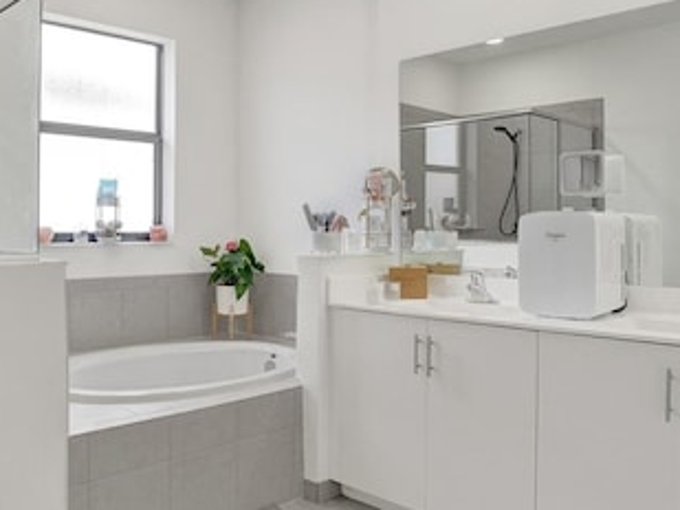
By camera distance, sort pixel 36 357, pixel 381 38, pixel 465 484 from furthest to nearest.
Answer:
pixel 381 38 > pixel 465 484 > pixel 36 357

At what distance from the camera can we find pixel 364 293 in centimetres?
310

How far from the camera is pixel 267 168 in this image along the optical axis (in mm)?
4036

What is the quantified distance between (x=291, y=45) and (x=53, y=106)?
1410 mm

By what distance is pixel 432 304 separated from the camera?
9.80ft

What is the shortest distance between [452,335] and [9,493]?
1637 millimetres

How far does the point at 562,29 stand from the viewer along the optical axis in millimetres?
2887

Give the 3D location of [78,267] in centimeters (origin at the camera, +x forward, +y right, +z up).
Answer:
(337, -138, -6)

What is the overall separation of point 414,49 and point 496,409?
169 cm

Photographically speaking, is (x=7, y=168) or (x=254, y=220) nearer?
(x=7, y=168)

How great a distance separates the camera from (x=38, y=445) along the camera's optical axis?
2.08m

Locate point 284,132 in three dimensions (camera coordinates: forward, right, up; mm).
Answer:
(3949, -336, 719)

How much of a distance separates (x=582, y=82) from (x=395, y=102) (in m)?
0.87

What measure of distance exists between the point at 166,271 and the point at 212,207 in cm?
51

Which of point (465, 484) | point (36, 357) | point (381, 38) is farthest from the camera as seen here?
point (381, 38)

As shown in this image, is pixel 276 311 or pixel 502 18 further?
pixel 276 311

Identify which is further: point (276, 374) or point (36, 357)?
point (276, 374)

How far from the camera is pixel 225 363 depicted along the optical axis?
373 centimetres

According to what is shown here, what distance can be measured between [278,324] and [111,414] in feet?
5.27

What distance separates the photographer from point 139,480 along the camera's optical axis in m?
2.39

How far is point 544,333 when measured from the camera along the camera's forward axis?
8.04 feet

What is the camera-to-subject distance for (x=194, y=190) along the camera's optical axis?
3.93 meters

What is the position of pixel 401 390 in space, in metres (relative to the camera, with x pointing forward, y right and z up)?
(2.80, 0.22, -0.53)
